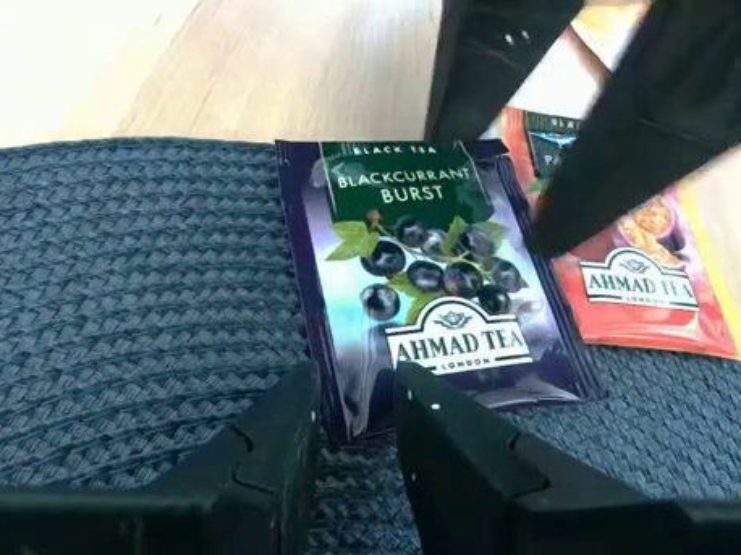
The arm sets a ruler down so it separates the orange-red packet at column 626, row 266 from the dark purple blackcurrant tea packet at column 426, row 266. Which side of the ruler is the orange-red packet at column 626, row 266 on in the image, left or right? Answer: Right.
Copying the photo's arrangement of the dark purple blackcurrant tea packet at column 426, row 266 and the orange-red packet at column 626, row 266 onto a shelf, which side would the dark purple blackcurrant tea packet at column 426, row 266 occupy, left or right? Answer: Left.
